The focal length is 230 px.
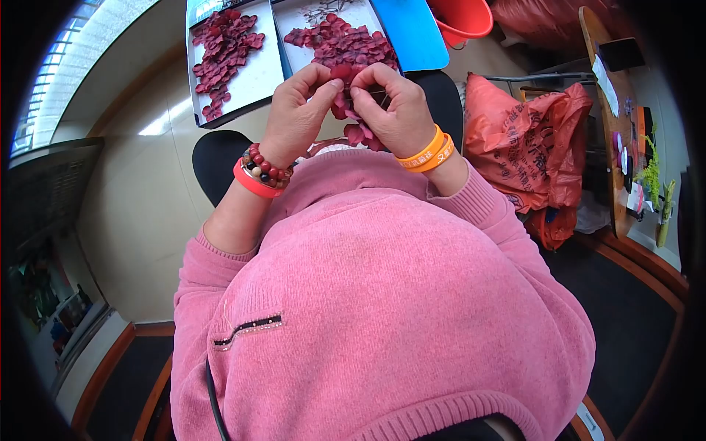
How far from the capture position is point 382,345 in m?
0.122

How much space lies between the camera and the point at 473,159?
61.4 centimetres

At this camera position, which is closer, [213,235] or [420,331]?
[420,331]

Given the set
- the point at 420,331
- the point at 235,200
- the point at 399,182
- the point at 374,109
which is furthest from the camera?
the point at 399,182

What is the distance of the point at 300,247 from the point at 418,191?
18.4cm

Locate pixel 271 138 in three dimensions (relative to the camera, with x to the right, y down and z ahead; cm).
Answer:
(-7.8, -8.3, 19.9)

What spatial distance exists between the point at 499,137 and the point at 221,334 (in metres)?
0.766

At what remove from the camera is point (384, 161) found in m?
0.298

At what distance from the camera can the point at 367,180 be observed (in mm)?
272

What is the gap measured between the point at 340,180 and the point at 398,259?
0.154 meters

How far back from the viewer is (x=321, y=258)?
150 mm

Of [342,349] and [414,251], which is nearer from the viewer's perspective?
[342,349]

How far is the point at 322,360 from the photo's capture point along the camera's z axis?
0.119m

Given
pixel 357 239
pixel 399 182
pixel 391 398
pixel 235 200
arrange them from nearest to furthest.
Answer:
pixel 391 398 → pixel 357 239 → pixel 235 200 → pixel 399 182

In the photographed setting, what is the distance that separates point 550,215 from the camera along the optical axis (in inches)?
26.74

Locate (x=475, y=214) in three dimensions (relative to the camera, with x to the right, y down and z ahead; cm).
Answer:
(15.2, -1.2, 24.5)

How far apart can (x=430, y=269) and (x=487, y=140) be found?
60.6 cm

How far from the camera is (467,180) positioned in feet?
0.734

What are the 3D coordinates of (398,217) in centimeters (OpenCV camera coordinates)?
(3.7, -0.5, 17.4)

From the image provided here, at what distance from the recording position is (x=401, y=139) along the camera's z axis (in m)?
0.199

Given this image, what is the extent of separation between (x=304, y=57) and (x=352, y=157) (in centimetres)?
27.8

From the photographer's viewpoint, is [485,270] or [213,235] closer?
[485,270]

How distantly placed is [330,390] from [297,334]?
42mm
